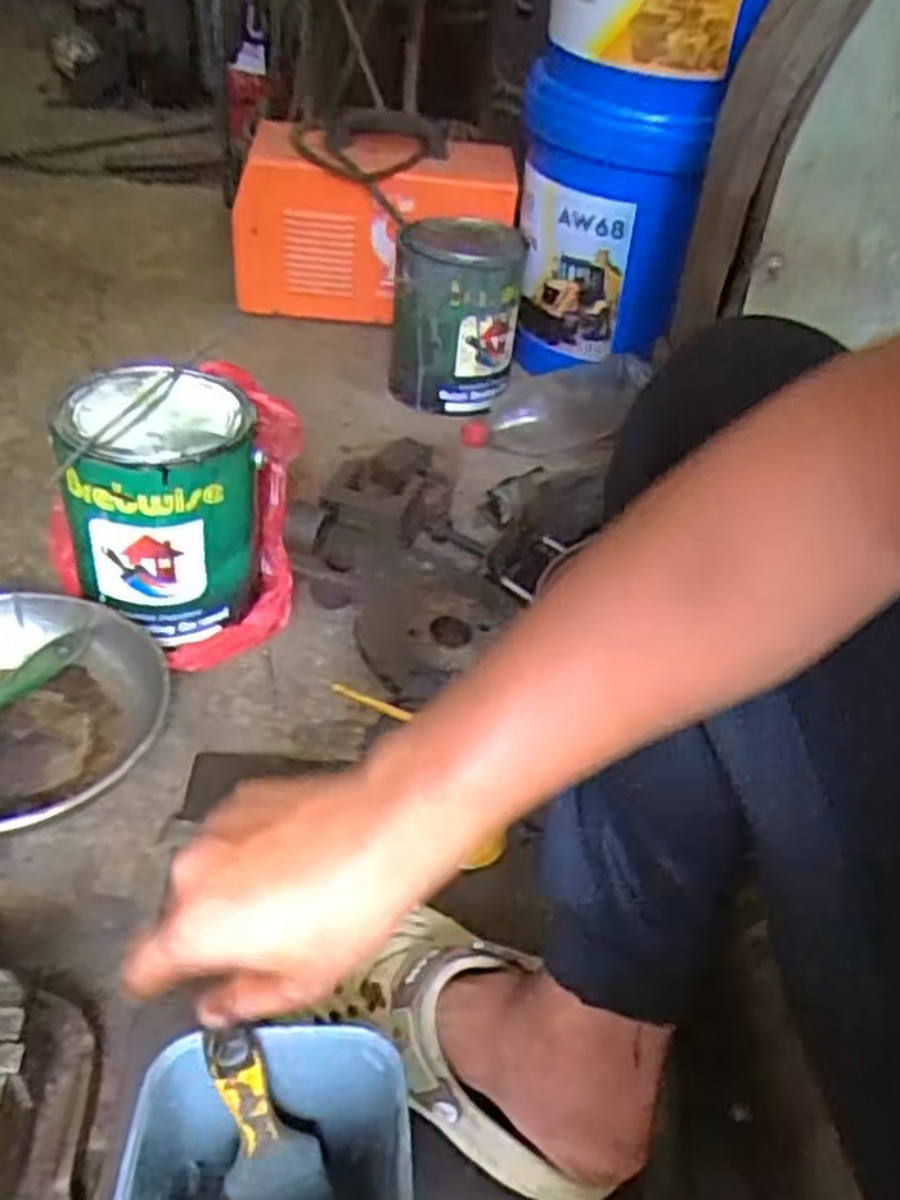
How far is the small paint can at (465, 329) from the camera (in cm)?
127.3
